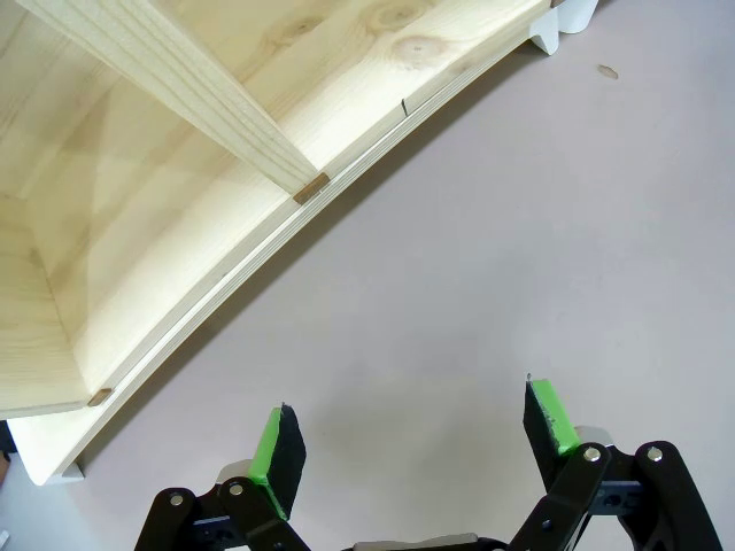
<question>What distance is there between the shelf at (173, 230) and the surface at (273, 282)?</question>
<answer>They're about 7.7cm apart.</answer>
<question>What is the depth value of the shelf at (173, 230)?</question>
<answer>I'd say 21.2cm.</answer>
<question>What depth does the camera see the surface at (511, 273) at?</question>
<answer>About 23.3cm from the camera.</answer>
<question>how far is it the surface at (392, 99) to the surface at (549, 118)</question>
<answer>Approximately 11.7cm.</answer>
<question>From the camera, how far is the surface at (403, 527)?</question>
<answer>It's roughly 23.2cm from the lens.</answer>
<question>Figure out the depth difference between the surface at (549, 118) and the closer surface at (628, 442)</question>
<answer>The surface at (549, 118) sits 3.2cm further back.</answer>
